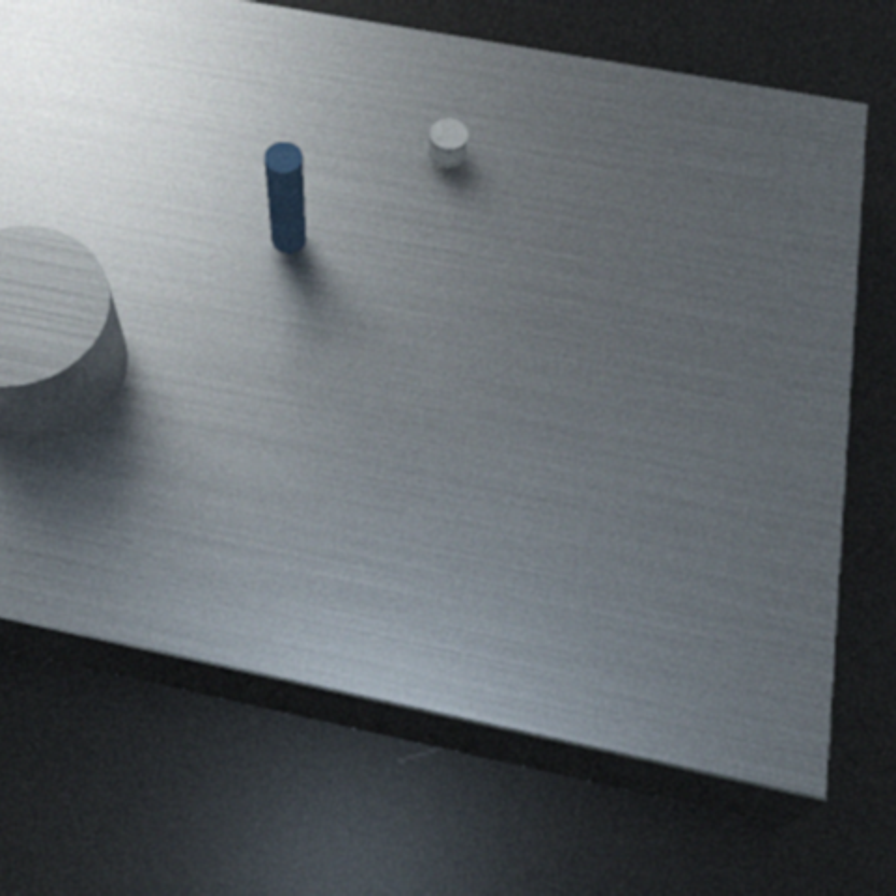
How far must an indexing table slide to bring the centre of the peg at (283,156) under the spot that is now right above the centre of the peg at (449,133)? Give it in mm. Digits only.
44
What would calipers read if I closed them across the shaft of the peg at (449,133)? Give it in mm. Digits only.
9
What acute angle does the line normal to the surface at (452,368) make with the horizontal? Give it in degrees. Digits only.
90
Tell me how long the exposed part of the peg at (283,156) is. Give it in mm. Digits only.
29
